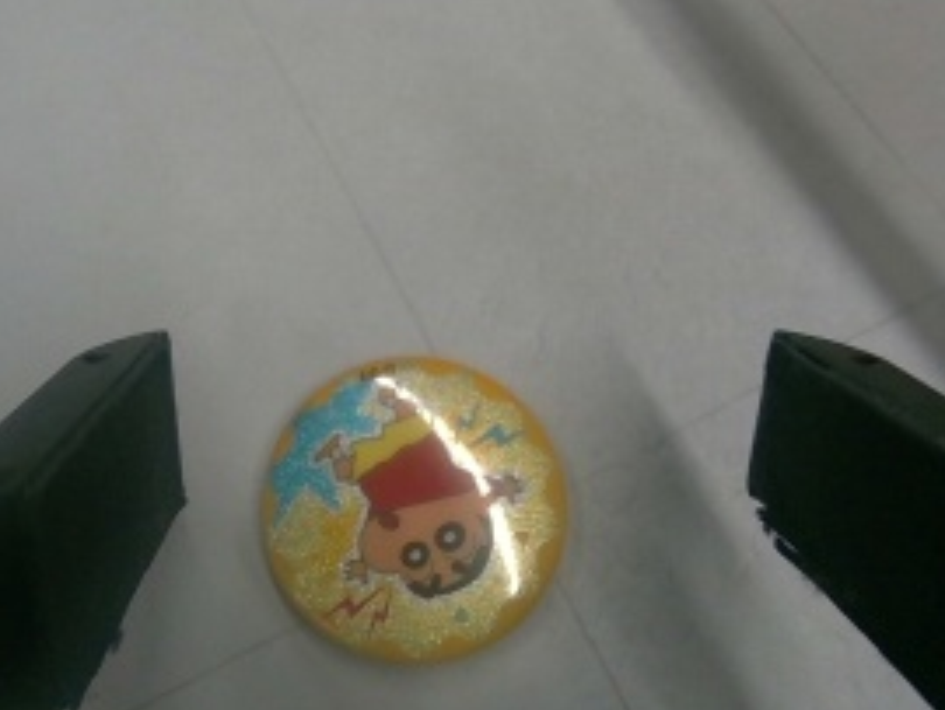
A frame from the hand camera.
### Could a parallel gripper set to 10 cm close around the round badge at pixel <418, 501>? Reply YES or NO.
YES

